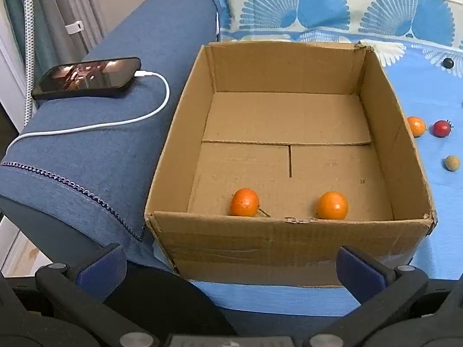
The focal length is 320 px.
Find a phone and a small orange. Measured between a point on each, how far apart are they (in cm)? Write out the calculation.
Phone: at (106, 77), depth ≈ 39.4 cm
Small orange: at (332, 205), depth ≈ 35.9 cm
Difference across the image ≈ 32.7 cm
Depth difference = 39.4 − 35.9 = 3.5 cm
Distance = √(difference across the image² + depth difference²) = √(32.7² + 3.5²) = 32.9 cm
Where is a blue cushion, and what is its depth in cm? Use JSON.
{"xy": [89, 179], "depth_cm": 31.6}
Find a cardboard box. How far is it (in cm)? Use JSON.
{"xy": [294, 122], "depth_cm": 51.3}
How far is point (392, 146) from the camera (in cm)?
38.7
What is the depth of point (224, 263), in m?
0.342
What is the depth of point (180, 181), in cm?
39.5
